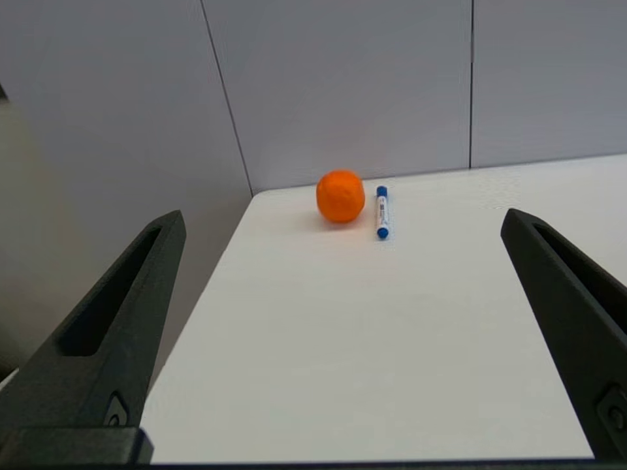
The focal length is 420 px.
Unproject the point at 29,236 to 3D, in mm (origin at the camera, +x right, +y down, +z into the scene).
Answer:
(-681, 4, 1010)

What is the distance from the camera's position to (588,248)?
493 mm

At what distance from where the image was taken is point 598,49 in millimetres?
622

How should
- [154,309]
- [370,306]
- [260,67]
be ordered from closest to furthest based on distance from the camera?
[154,309] → [370,306] → [260,67]

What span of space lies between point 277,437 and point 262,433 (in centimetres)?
1.4

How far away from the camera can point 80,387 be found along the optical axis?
2.62 inches

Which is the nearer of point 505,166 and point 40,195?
point 505,166

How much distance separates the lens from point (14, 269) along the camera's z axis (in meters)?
1.075

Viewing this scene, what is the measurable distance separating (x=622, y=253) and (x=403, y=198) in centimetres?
30.7

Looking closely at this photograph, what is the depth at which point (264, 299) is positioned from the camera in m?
0.519

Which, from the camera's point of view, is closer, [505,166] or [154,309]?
[154,309]

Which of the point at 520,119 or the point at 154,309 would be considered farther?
the point at 520,119

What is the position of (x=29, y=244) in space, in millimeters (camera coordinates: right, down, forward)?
(-691, 23, 1023)

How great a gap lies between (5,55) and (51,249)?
18.46 inches

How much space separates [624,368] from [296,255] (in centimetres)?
52.6

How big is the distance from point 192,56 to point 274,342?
1.627ft

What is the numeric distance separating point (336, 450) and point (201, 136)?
23.55 inches

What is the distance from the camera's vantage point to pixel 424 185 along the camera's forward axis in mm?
715

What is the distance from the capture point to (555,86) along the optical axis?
2.151ft

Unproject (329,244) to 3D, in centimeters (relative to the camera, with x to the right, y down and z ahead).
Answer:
(2.3, 1.4, 60.3)

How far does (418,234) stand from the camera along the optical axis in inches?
23.08

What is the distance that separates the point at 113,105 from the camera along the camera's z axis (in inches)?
29.43

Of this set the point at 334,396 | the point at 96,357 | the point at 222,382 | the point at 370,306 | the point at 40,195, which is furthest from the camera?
the point at 40,195
